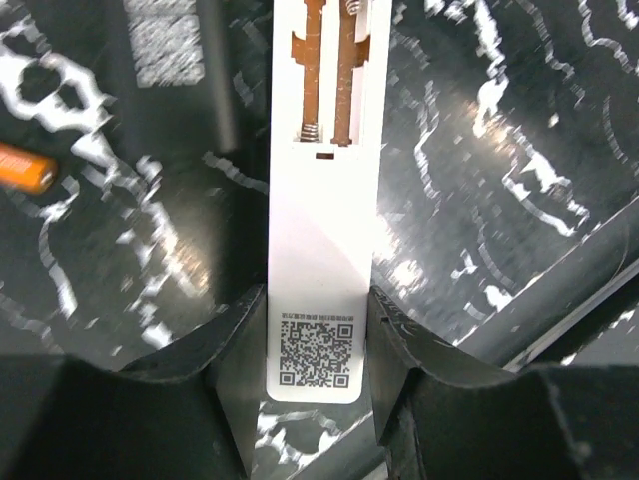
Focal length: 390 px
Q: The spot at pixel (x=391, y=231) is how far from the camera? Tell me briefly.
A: The spot at pixel (x=391, y=231) sits about 6.2 in away.
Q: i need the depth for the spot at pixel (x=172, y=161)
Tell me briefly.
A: Roughly 5.5 in.
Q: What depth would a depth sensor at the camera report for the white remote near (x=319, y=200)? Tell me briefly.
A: About 4.9 in.
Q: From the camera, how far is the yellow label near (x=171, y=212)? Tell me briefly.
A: This image doesn't seem to have a yellow label in it.
